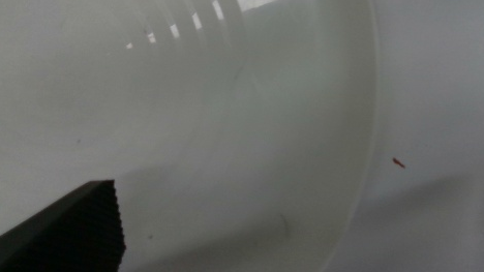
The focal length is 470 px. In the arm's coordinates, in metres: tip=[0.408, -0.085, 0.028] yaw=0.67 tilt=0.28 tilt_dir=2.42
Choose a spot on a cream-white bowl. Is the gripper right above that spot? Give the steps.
Cream-white bowl: at (173, 77)
Going straight down, the gripper lands at: (322, 183)
Offset right in the picture ≈ -0.045 m
Offset up in the picture ≈ 0.032 m
Picture right, in the arm's axes = (cos(yaw), sin(yaw)) = (cos(0.67), sin(0.67)) = (0.784, 0.621)
Picture up, in the arm's axes = (-sin(yaw), cos(yaw)) = (-0.621, 0.784)
Move = offset right * picture right + offset up * picture up = -0.045 * (0.784, 0.621) + 0.032 * (-0.621, 0.784) = (-0.055, -0.003) m
New position = tip + move = (0.408, -0.085) + (-0.055, -0.003) = (0.353, -0.088) m
Distance to move = sqrt((-0.055)^2 + (-0.003)^2) = 0.055 m
Lined up (within 0.02 m)? 0.055 >= 0.02, so no
